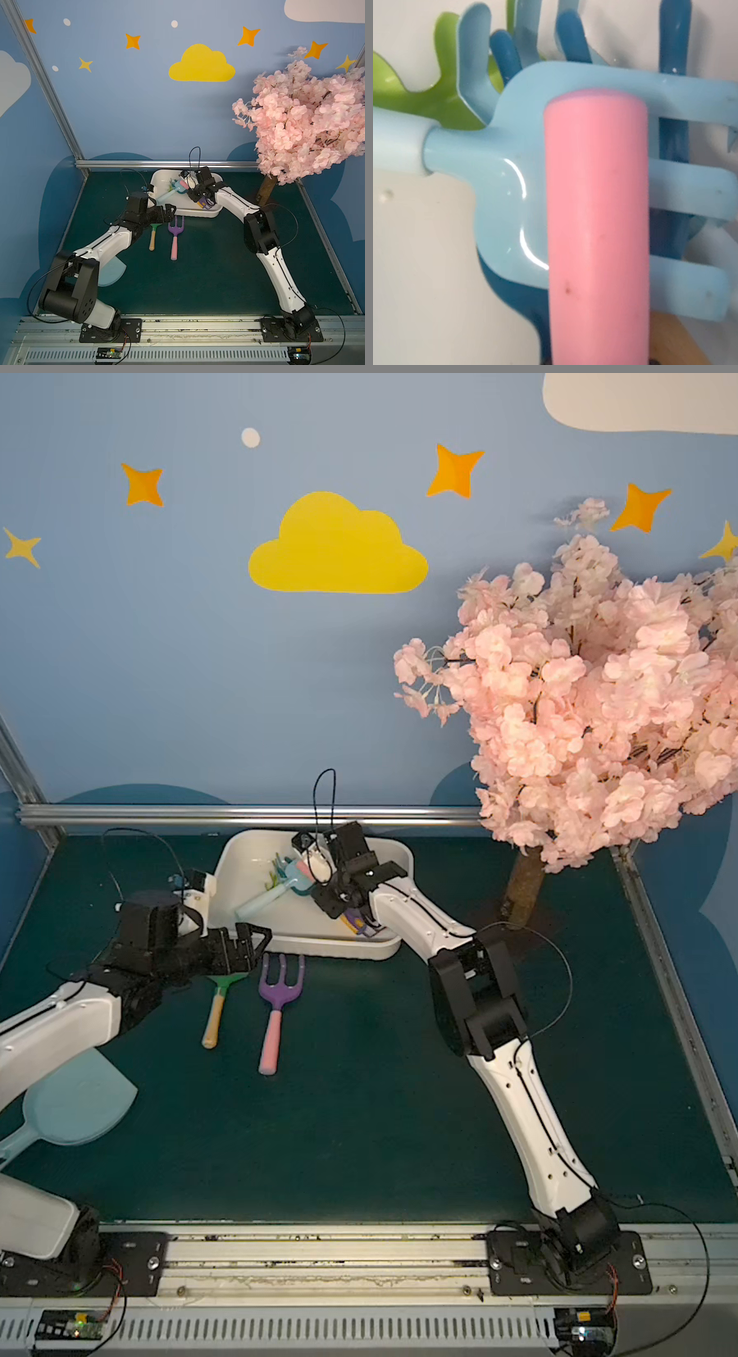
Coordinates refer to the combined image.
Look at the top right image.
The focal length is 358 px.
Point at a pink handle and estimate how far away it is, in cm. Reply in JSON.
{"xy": [597, 239], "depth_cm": 7.2}
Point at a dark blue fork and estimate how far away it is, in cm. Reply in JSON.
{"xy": [674, 46], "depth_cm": 10.9}
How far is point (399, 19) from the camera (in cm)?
12.8
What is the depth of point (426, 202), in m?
0.121
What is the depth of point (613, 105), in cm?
7.0
